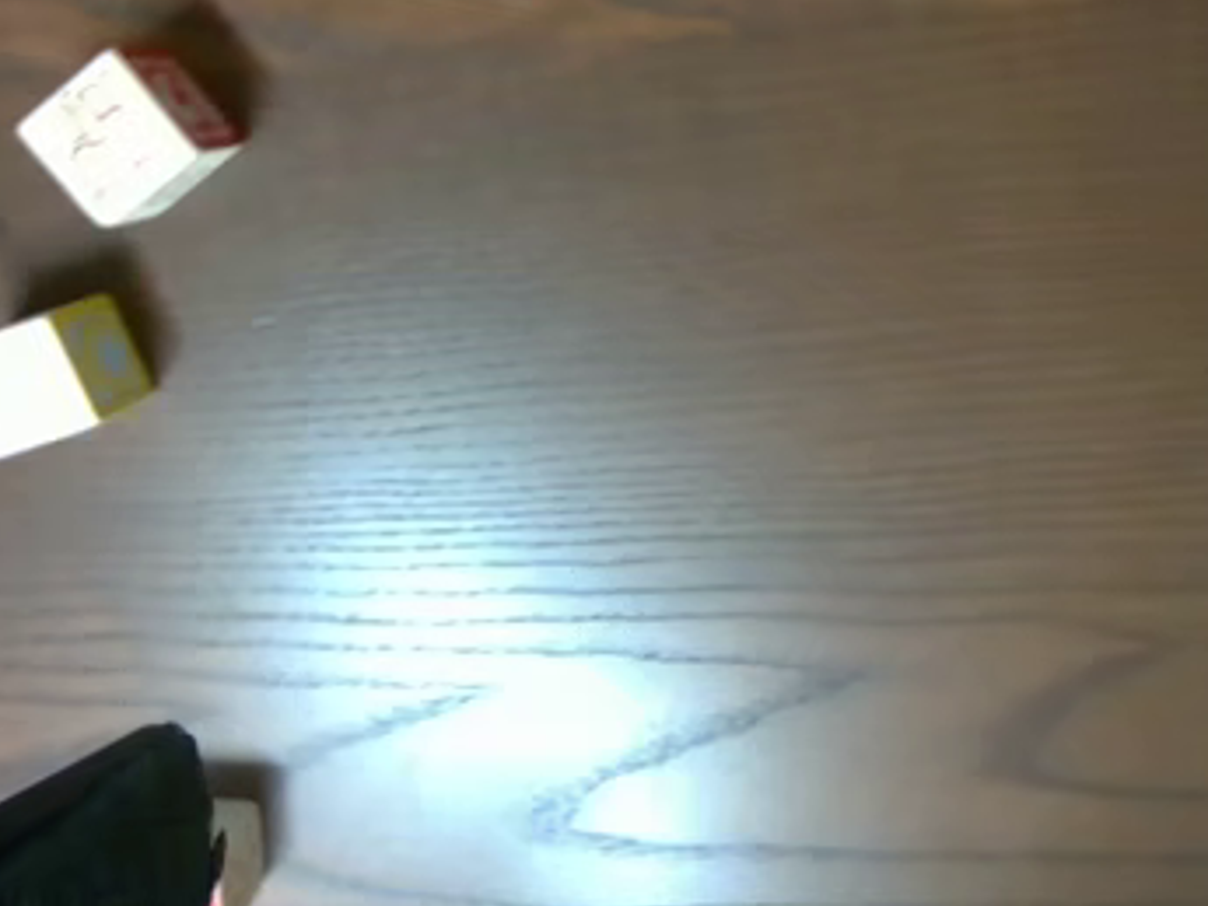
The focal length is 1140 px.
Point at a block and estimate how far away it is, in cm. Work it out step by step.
Pixel: (131, 134)
Opposite edges: (66, 192), (192, 81)
Size in pixels = sqrt((192 - 66)^2 + (192 - 81)^2) = 168 px
True size ≈ 3.9 cm
Depth = focal length * true size / size in pixels = 1140 * 3.9 / 168 = 26.5 cm
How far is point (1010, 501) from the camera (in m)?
0.318
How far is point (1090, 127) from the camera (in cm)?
29.1
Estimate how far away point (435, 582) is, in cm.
32.3
